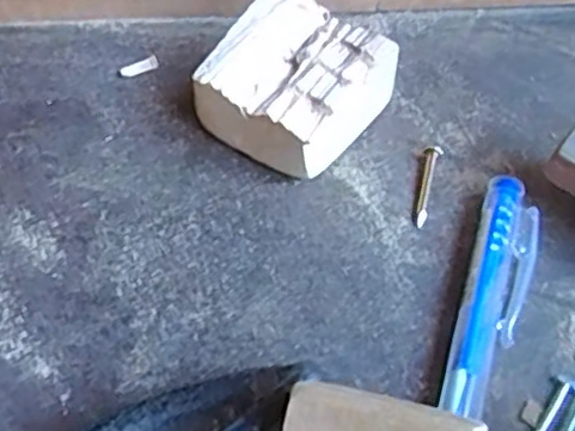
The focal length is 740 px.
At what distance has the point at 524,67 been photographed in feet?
0.717

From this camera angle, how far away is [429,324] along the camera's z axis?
0.174m

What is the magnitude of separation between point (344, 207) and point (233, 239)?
0.030 m

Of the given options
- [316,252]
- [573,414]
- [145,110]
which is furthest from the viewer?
[145,110]

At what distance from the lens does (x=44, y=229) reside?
7.40 inches

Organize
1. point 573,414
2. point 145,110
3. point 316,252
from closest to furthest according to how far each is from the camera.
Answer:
point 573,414, point 316,252, point 145,110

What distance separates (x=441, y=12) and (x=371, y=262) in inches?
3.69

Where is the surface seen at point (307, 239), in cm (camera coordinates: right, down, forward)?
(0.5, 0.6, 18.7)

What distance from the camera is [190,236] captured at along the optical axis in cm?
18.7

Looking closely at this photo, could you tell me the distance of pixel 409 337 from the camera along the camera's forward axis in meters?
0.172

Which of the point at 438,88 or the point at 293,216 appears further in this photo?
the point at 438,88

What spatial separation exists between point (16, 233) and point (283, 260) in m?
0.068

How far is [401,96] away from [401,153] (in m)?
0.021

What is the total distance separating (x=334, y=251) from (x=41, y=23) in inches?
4.71

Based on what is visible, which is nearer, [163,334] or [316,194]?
[163,334]

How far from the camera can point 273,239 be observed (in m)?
0.187

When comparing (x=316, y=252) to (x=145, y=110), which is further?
(x=145, y=110)

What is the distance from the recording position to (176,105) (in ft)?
0.693

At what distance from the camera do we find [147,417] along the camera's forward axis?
0.147 meters

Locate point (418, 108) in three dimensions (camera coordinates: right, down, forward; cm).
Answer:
(3.7, -3.0, 21.0)

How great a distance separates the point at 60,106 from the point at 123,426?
10.3 centimetres

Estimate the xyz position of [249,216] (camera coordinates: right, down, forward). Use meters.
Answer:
(-0.010, 0.000, 0.191)

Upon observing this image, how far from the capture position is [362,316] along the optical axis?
0.175 metres
